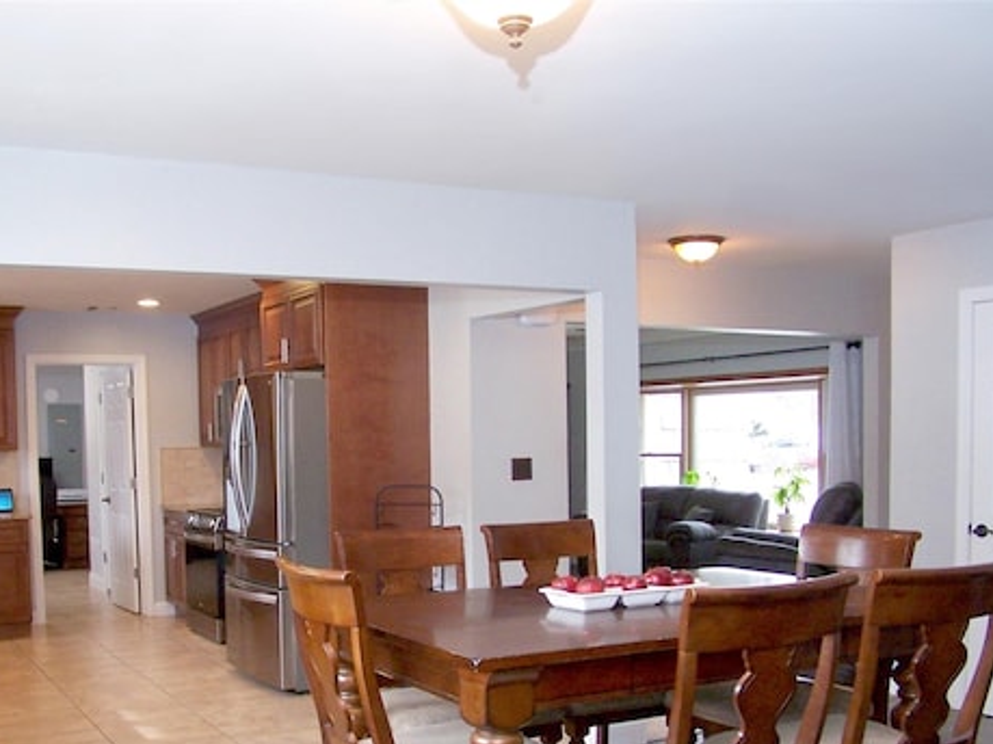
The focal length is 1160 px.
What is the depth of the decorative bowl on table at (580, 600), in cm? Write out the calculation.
Edge pixels: (540, 593), (620, 597)
Physical span ≈ 20.4 cm
Span in pixels = √((620 − 540)² + (597 − 593)²) = 80 px
Depth = focal length × physical span ÷ span in pixels = 1160 × 20.4 ÷ 80 = 295.8 cm
